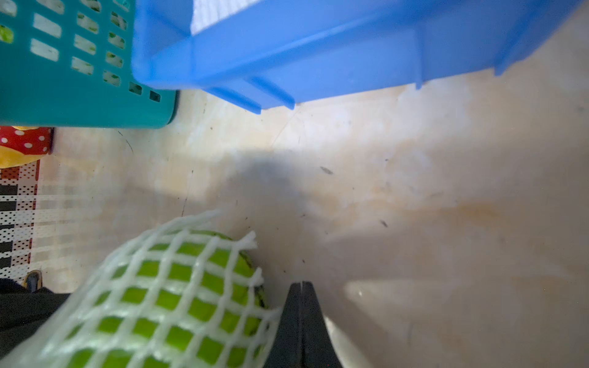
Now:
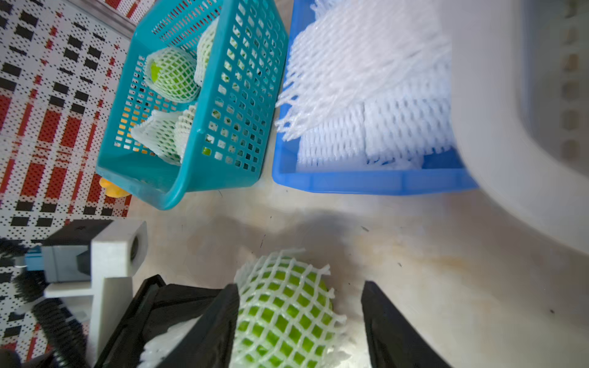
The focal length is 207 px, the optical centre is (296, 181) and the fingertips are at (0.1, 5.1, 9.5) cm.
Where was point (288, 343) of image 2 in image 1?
out of view
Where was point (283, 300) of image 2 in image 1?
[157, 320]
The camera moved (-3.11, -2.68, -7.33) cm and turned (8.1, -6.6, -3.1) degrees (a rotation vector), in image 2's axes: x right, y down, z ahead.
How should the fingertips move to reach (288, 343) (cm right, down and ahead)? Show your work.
Same point in image 1: out of view, so can't triangulate
Depth ≈ 13.1 cm
Right of the camera ≈ -0.5 cm
Down from the camera ≈ 9.7 cm
From the fingertips = (right, down, depth) - fingertips = (-0.5, 9.7, 13.1) - (0.1, 5.1, 9.5) = (-0.6, 4.6, 3.6) cm
Would the fingertips close on that exact spot? no
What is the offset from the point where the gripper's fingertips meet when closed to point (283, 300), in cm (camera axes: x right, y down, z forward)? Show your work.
Same point in image 1: (157, 320)
Lens distortion: small
Corrected for the turn = (157, 320) rotated by (-8.1, 6.6, 3.1) degrees = (169, 347)
Disparity in x = 169 - 283 = -114 px
Pixels from centre = 169 - 296 = -127 px
Depth = (focal length * move right - pixels from centre * move ahead) / disparity = (207 * (-3.11) - (-127) * (-7.33)) / (-114) = (-643.77 - 930.91) / (-114) = -1574.68 / (-114) = 13.8 cm
Right of the camera ≈ -0.9 cm
Down from the camera ≈ 7.4 cm
From the fingertips = (right, down, depth) - fingertips = (-0.9, 7.4, 13.8) - (0.1, 5.1, 9.5) = (-1.0, 2.3, 4.3) cm
Would the fingertips close on that exact spot? no
